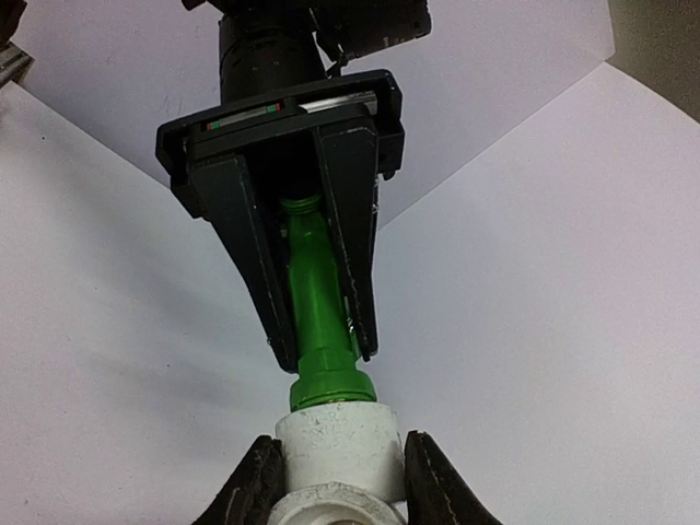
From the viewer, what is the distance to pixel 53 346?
257mm

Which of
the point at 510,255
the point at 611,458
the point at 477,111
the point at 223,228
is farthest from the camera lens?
the point at 477,111

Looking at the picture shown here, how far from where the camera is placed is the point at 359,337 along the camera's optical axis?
0.122 metres

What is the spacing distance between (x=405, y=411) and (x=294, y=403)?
58.6cm

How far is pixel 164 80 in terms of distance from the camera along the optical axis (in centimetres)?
47.9

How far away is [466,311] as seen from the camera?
652 mm

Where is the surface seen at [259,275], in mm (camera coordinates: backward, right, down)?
(-121, -27, 4)

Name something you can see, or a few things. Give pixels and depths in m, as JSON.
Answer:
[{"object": "white pipe fitting", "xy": [338, 436], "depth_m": 0.087}]

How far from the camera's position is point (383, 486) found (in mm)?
81

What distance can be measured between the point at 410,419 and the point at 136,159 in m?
0.647

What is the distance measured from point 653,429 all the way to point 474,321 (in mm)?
365

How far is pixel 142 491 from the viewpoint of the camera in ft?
0.802

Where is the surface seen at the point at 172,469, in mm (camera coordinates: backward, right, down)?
(-286, -156, 189)

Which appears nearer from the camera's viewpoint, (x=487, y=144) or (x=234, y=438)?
(x=234, y=438)

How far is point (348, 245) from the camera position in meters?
0.121

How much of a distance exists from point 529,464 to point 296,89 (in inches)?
23.23

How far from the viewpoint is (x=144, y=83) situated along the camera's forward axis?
18.53 inches

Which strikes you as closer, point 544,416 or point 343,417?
point 343,417
